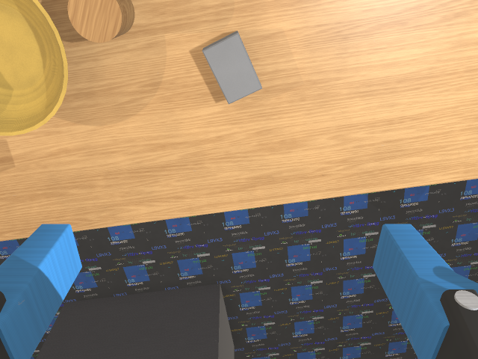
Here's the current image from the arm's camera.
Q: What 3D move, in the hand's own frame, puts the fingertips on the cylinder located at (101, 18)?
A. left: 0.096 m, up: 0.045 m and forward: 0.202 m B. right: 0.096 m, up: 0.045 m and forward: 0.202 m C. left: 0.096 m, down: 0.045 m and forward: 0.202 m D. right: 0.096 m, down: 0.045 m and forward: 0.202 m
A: A.
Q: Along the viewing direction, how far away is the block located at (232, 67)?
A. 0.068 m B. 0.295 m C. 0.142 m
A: B.
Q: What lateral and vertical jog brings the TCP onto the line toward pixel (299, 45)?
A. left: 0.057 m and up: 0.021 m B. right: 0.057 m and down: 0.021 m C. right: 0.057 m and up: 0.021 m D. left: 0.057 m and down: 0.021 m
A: C.
